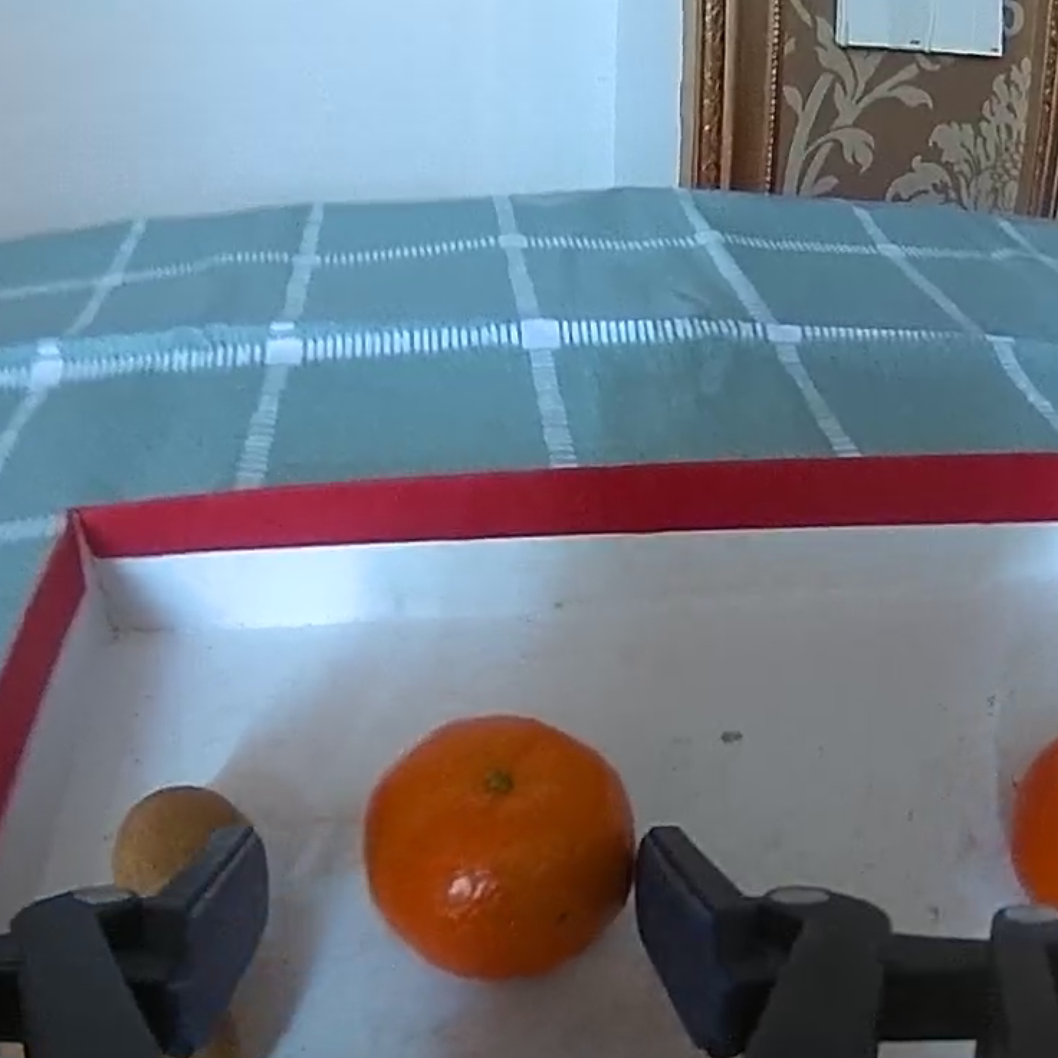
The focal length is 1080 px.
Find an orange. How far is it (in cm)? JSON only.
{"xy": [500, 843], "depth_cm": 15.8}
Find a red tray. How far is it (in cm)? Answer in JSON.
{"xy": [630, 498], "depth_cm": 24.2}
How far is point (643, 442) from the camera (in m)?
0.322
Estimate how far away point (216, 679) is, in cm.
23.6
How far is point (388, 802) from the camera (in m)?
0.166
